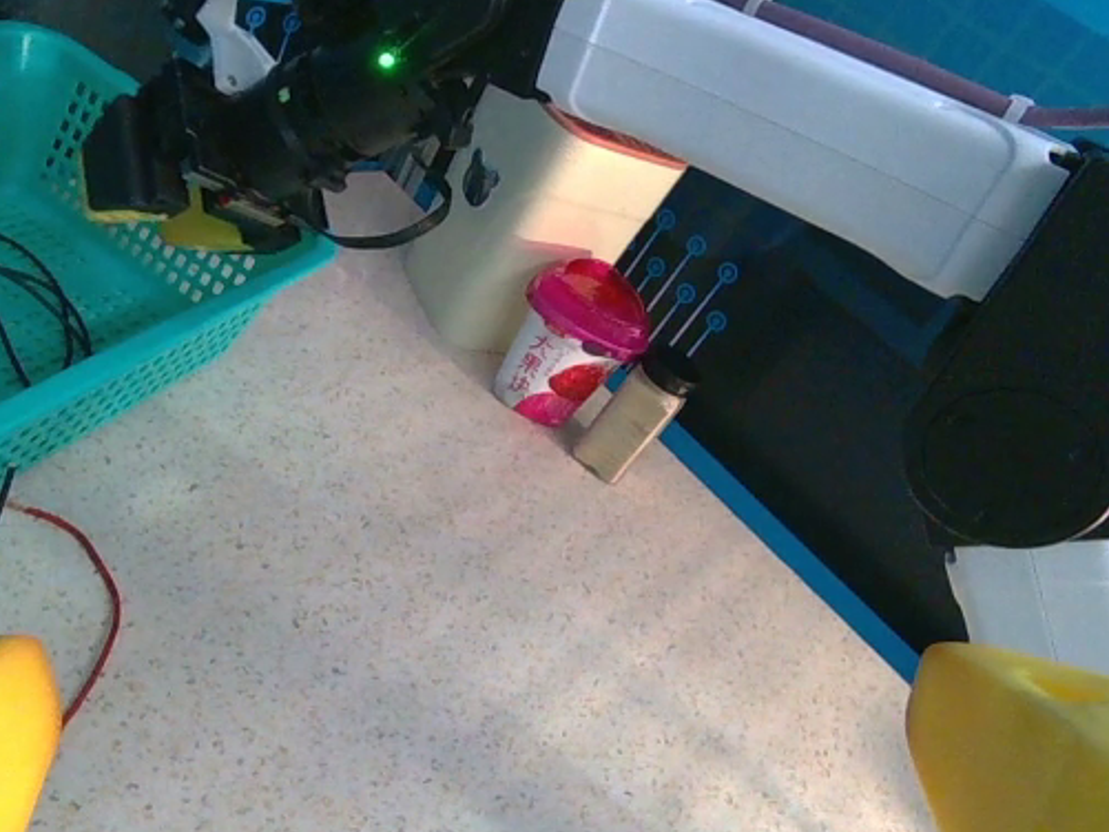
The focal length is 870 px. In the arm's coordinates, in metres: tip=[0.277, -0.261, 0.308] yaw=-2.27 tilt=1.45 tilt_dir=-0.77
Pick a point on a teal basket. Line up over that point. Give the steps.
Teal basket: pixel (69, 397)
Where the gripper would land: below the image
Error right in the image ≈ -0.091 m
Error up in the image ≈ 0.219 m
Image right, in the arm's axes = (cos(yaw), sin(yaw)) = (cos(-2.27), sin(-2.27)) = (-0.644, -0.765)
Image up, in the arm's axes = (-sin(yaw), cos(yaw)) = (0.765, -0.644)
Move = error right × image right + error up × image up = -0.091 × (-0.644, -0.765) + 0.219 × (0.765, -0.644) = (0.226, -0.071) m
Target = tip + move = (0.277, -0.261) + (0.226, -0.071) = (0.503, -0.332) m
Length of the move = √(0.226² + (-0.071)²) = 0.237 m
Lined up already (within 0.02 m)? 0.237 ≥ 0.02, so no
